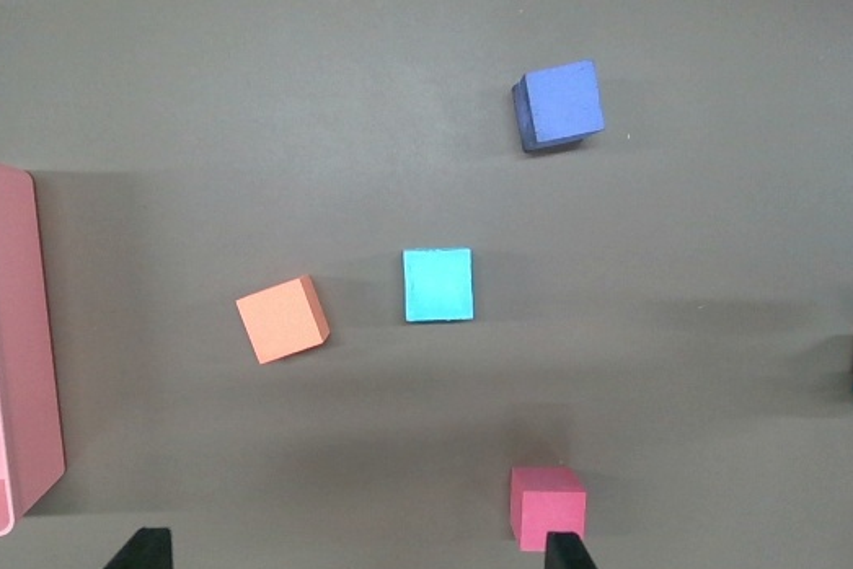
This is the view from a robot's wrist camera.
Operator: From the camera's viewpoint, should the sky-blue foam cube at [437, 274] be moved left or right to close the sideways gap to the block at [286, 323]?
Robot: left
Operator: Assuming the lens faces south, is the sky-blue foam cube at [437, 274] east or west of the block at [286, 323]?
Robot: west
